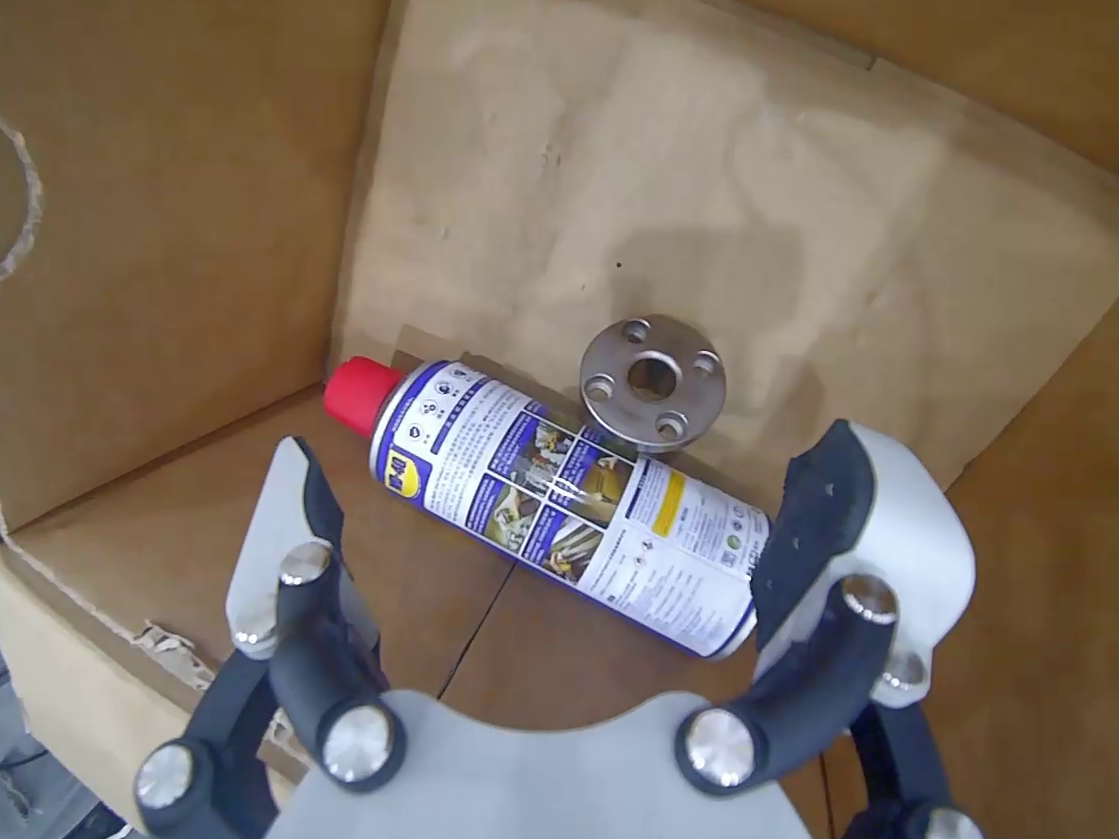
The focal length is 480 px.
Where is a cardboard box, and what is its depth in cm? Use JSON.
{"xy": [233, 149], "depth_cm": 15.3}
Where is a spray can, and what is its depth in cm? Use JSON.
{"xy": [664, 549], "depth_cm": 17.1}
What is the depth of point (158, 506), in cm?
17.0
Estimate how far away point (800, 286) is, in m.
0.176
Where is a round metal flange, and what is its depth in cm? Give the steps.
Pixel: (651, 380)
Edges: (593, 339), (711, 423)
Apparent size = √((711 - 593)² + (423 - 339)²) = 145 px
True size ≈ 5.5 cm
Depth = focal length · true size / apparent size = 480 · 5.5 / 145 = 18.2 cm
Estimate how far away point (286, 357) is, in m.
0.227
